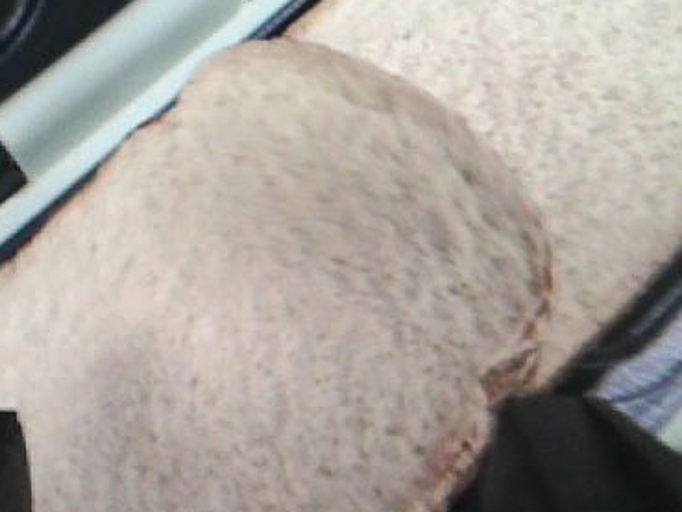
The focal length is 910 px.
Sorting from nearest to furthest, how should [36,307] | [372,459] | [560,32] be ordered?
[372,459], [36,307], [560,32]

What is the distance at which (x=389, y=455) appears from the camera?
5.92 inches

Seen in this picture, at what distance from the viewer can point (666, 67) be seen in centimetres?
20.1

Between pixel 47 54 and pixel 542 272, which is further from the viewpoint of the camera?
pixel 47 54

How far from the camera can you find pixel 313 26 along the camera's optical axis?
21.7 centimetres

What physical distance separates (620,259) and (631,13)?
6.2 centimetres

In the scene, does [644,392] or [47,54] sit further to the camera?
[47,54]

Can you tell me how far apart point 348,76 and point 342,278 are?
0.147 feet

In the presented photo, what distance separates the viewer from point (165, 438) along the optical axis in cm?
16.0

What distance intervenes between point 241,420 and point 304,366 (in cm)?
1.4

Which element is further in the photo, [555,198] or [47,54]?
[47,54]

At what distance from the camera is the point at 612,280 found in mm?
178

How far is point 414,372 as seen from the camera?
154 millimetres

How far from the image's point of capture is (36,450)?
0.541 feet

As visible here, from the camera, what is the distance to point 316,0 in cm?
23.9

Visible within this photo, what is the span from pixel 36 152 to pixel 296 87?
7.6 cm

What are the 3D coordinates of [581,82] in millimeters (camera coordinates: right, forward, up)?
(51, 202, 37)

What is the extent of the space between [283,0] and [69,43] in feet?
0.19

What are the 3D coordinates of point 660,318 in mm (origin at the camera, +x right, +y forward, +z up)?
(61, 187, -12)

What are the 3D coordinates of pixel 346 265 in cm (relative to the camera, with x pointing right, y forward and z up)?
(0.1, 16.4, -0.2)

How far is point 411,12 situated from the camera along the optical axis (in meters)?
0.22

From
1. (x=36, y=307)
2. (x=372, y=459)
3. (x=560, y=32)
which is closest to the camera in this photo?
(x=372, y=459)
